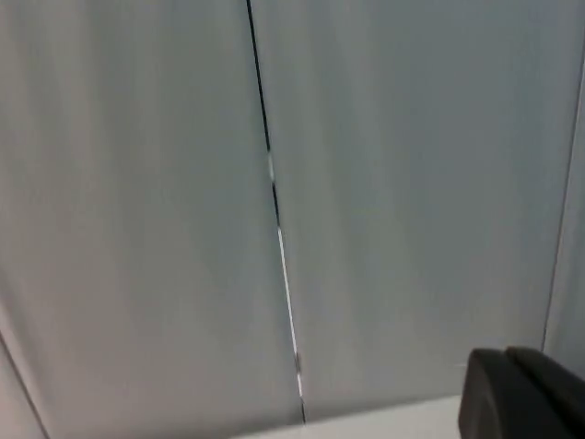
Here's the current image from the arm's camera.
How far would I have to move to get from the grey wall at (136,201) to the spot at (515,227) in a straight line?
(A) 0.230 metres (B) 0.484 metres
B

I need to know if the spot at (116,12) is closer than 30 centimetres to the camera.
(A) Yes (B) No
B

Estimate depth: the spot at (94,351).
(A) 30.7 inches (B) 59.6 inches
A

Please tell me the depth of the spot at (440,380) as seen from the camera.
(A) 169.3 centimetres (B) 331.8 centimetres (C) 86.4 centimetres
C

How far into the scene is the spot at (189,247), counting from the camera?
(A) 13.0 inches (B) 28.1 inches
B

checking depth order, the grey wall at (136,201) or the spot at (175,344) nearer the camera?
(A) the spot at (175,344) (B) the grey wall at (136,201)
B

